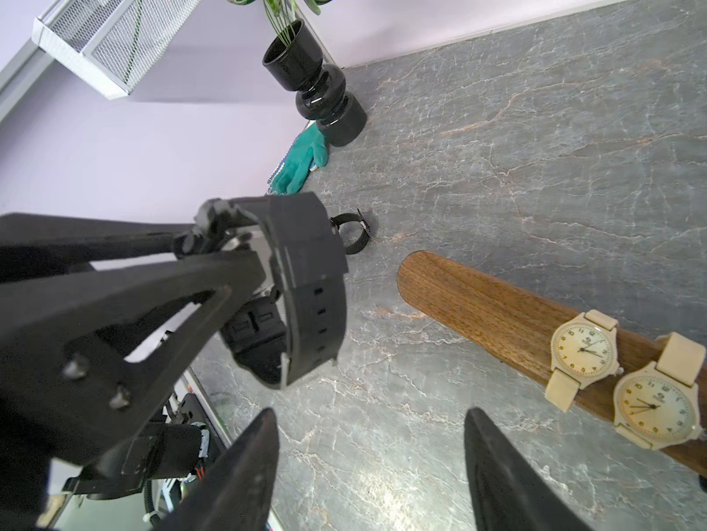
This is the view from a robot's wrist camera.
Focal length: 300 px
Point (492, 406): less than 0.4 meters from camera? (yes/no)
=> Yes
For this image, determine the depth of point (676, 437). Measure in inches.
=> 5.4 inches
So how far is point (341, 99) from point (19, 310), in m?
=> 0.534 meters
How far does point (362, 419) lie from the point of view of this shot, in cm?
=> 32.9 centimeters
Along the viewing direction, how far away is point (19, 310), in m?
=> 0.085 meters
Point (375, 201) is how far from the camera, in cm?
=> 45.8 centimeters
